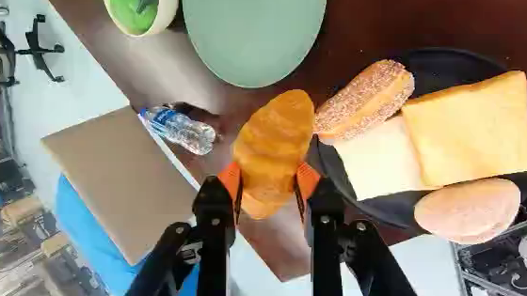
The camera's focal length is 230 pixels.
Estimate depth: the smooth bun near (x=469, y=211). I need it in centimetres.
25.3
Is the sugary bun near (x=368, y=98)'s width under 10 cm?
Yep.
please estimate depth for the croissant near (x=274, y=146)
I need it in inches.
6.5
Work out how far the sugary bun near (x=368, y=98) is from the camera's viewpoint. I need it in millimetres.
258
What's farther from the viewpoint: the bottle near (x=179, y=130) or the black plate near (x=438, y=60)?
bottle
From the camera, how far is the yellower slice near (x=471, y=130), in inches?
9.7
